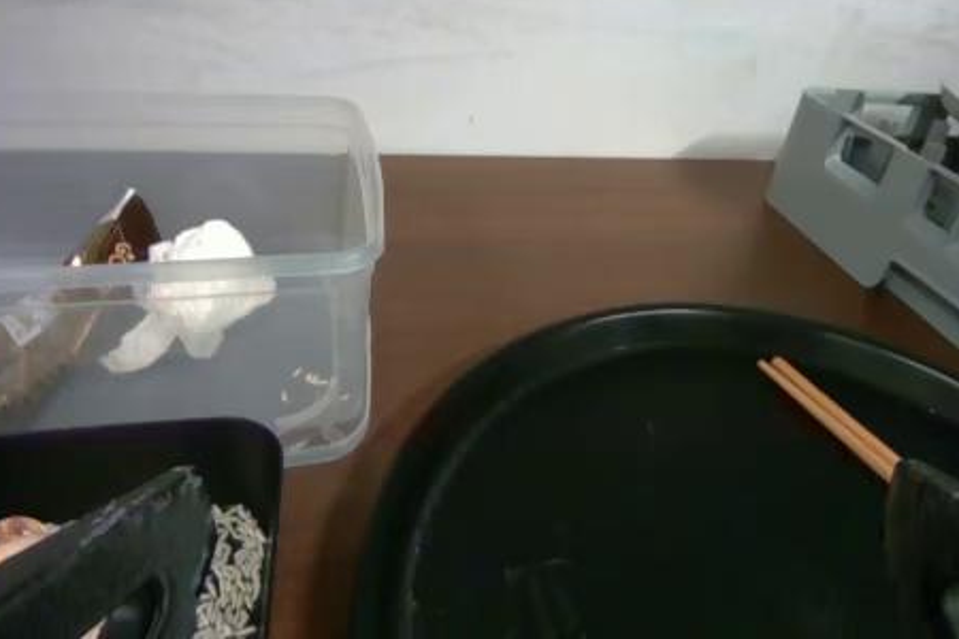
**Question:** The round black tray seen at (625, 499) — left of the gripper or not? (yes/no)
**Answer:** No

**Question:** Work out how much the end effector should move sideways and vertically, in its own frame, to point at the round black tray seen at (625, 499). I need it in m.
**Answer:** Right: 0.033m, then down: 0.166m

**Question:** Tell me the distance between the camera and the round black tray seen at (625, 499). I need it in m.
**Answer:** 0.316m

